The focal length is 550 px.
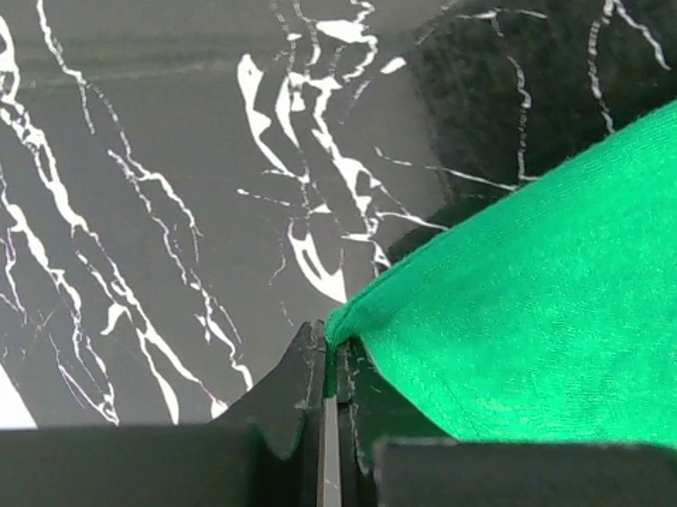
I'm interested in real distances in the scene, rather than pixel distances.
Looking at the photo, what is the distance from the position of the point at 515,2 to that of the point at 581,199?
4.7 centimetres

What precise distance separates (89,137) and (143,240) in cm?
4.2

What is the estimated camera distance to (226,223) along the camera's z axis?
0.605 feet

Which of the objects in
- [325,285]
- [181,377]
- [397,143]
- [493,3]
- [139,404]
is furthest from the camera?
[139,404]

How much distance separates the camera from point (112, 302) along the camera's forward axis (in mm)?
228

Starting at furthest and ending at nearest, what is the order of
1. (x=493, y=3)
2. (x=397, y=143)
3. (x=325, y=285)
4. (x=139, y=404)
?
(x=139, y=404) > (x=325, y=285) > (x=397, y=143) > (x=493, y=3)

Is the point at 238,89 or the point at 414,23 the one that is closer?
the point at 414,23

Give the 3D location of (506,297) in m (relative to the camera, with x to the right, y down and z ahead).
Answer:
(0.042, 0.011, 0.139)

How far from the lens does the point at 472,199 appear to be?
0.14 metres

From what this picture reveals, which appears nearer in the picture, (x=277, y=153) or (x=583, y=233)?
(x=583, y=233)

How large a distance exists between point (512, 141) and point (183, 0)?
104mm

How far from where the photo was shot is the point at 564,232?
0.419 feet

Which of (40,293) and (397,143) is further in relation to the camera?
(40,293)

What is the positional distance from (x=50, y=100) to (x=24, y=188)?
45mm

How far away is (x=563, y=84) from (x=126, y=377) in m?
0.21

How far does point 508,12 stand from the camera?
0.12 m

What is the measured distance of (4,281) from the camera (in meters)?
0.26

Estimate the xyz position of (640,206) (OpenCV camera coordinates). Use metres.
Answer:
(0.067, -0.010, 0.121)

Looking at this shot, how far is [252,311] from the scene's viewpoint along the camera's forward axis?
0.19 meters

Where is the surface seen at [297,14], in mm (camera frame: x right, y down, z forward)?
(-11, -64, 148)

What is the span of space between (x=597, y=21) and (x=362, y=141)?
6.3 centimetres

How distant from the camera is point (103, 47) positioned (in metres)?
0.18

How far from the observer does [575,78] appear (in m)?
0.12
